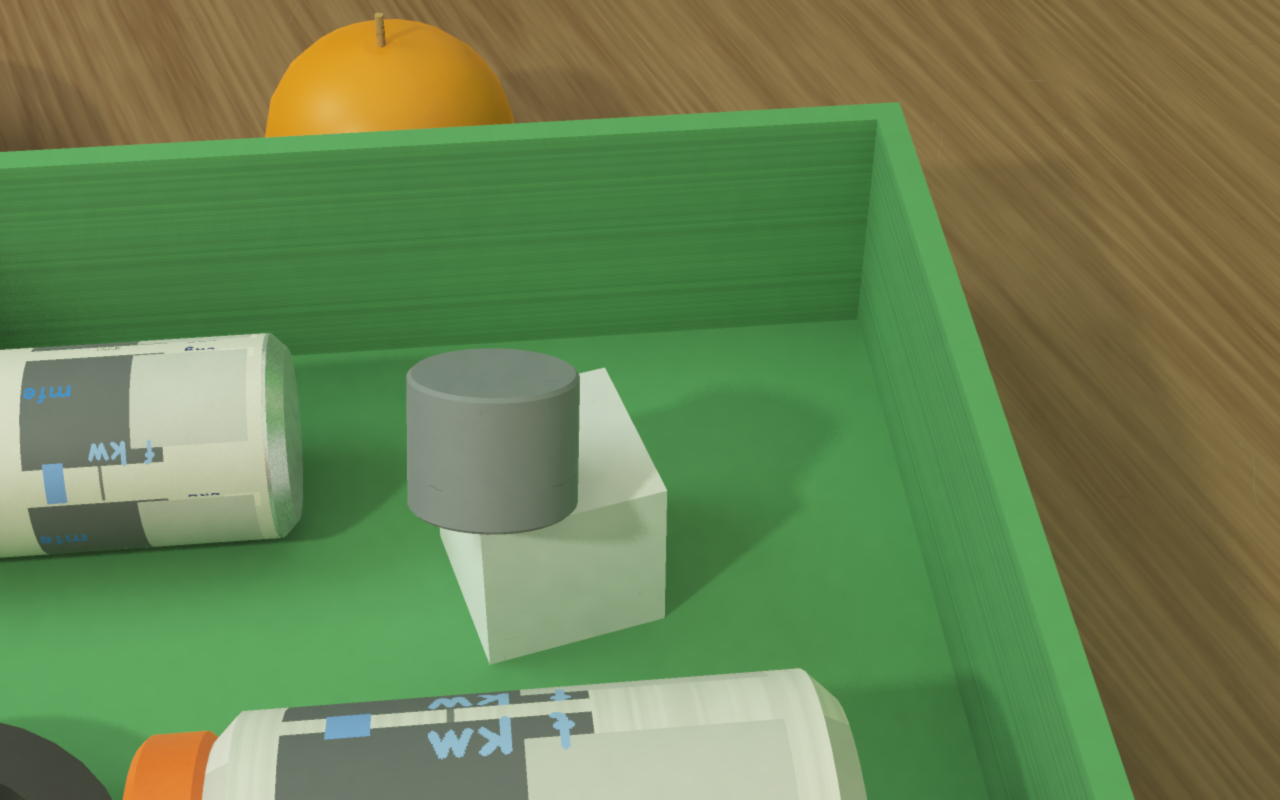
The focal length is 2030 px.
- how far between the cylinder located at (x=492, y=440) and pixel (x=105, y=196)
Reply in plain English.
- The cylinder located at (x=492, y=440) and pixel (x=105, y=196) are 16.2 cm apart.
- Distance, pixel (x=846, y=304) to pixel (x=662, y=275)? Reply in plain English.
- Pixel (x=662, y=275) lies at a distance from pixel (x=846, y=304) of about 5.7 cm.
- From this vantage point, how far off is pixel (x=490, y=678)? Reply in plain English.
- Pixel (x=490, y=678) has a depth from the camera of 50.1 cm.
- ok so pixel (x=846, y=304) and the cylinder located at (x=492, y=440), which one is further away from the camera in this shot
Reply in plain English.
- Measured from the camera, the farther of pixel (x=846, y=304) and the cylinder located at (x=492, y=440) is pixel (x=846, y=304).
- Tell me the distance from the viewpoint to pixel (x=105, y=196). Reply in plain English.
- Pixel (x=105, y=196) is at a depth of 54.3 cm.
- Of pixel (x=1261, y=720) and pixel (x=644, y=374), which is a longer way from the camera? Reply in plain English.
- Of pixel (x=1261, y=720) and pixel (x=644, y=374), the one with the larger depth is pixel (x=644, y=374).
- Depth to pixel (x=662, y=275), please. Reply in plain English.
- The distance between the lens and pixel (x=662, y=275) is 58.2 cm.
